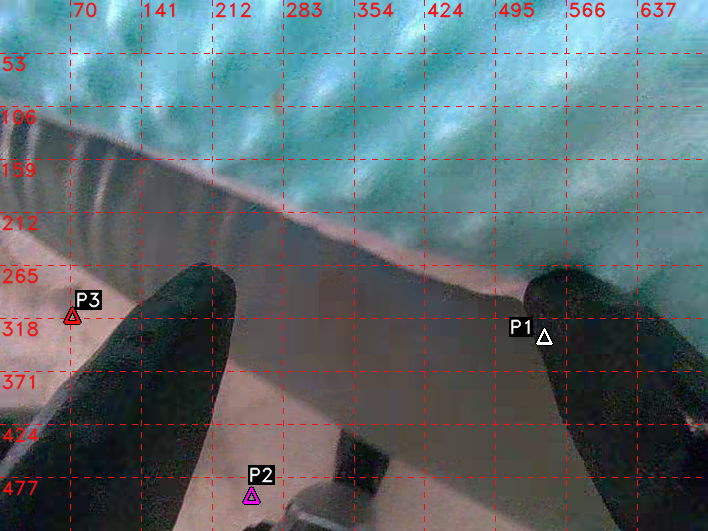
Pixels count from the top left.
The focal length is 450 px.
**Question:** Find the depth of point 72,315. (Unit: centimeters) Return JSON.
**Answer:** {"estimate_cm": 72.8}

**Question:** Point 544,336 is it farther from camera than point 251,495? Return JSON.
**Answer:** {"estimate": false}

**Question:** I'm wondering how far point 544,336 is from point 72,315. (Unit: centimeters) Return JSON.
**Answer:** {"estimate_cm": 81.5}

